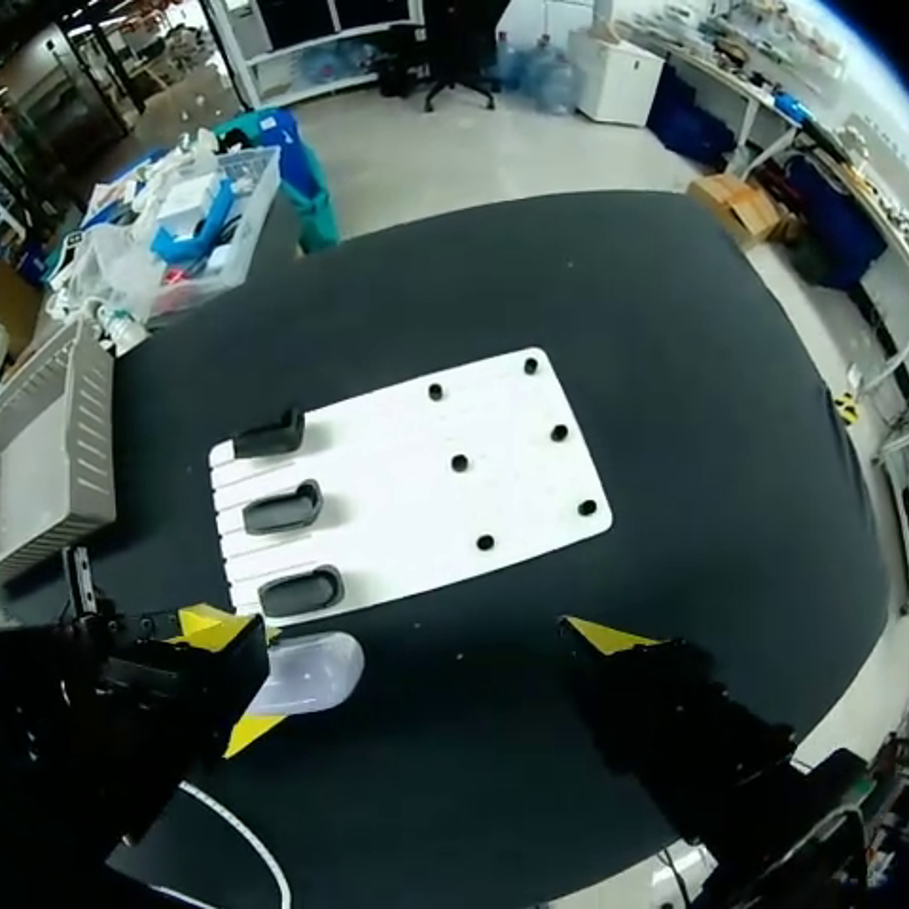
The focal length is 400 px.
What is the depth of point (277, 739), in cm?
26.1
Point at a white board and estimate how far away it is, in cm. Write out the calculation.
Pixel: (406, 519)
Endpoints: (370, 395), (432, 589)
Size in pixels = √((432 - 370)² + (589 - 395)²) = 204 px
Actual size ≈ 15.9 cm
Depth = focal length × actual size / size in pixels = 400 × 15.9 / 204 = 31.2 cm
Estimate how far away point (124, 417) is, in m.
0.356
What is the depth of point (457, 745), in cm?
25.0
